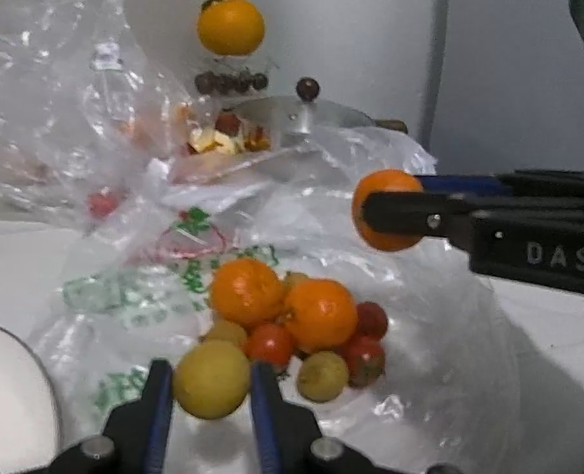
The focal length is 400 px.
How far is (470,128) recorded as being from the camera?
0.611 m

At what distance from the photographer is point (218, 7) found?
48.0cm

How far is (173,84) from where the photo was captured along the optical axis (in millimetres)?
448

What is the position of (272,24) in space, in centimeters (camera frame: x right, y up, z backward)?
(-1.6, 38.3, -63.8)

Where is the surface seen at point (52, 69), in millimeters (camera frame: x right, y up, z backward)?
(-191, 149, -267)

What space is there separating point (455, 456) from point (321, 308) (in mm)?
113

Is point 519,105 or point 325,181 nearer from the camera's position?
point 325,181

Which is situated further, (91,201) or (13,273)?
(91,201)

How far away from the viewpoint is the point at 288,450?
7.7cm

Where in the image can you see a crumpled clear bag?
(44, 73)

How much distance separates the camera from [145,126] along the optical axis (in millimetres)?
340

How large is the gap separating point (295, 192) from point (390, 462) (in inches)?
7.71

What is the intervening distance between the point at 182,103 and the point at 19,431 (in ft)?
1.346

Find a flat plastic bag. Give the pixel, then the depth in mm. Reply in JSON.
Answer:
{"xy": [140, 292], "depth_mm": 243}

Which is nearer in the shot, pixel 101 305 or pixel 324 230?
pixel 101 305

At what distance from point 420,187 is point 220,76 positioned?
437 millimetres

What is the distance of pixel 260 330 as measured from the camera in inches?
8.20

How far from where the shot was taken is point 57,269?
0.265 meters

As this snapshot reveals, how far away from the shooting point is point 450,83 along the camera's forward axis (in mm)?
612

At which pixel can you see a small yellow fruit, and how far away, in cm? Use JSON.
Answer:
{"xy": [211, 380], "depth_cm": 10.4}
